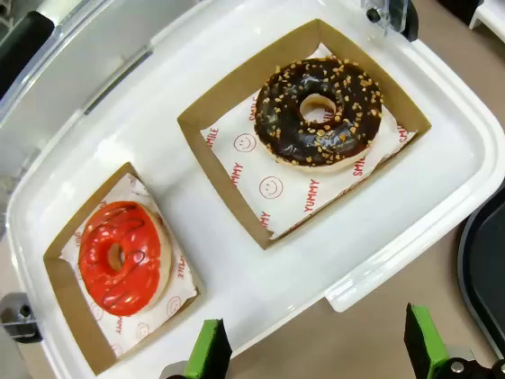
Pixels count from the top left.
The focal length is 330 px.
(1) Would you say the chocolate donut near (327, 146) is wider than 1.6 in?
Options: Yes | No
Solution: Yes
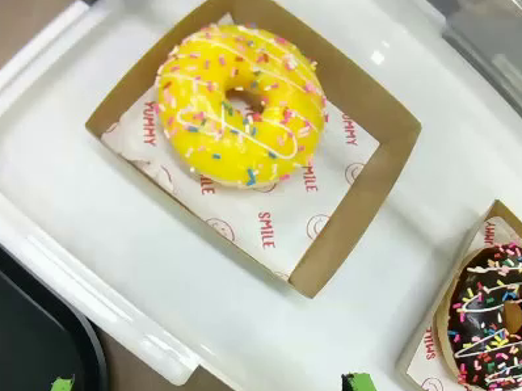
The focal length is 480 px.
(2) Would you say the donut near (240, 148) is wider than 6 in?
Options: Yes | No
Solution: No
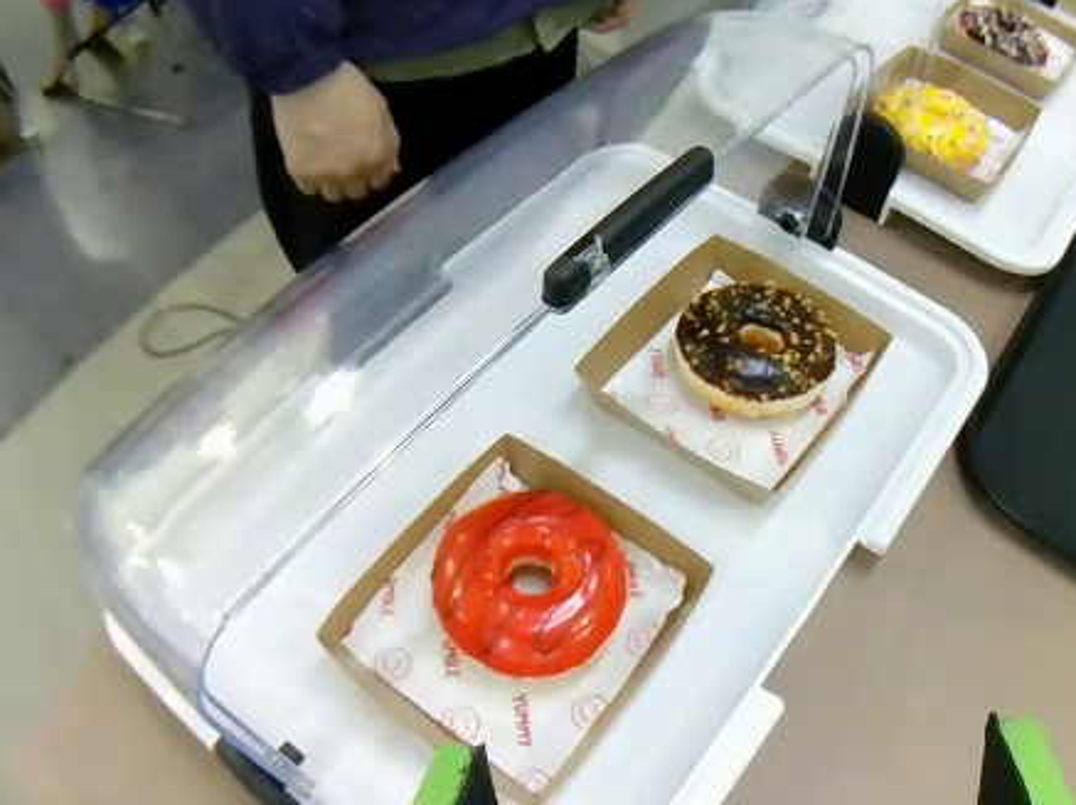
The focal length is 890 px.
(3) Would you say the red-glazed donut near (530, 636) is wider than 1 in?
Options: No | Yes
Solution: Yes
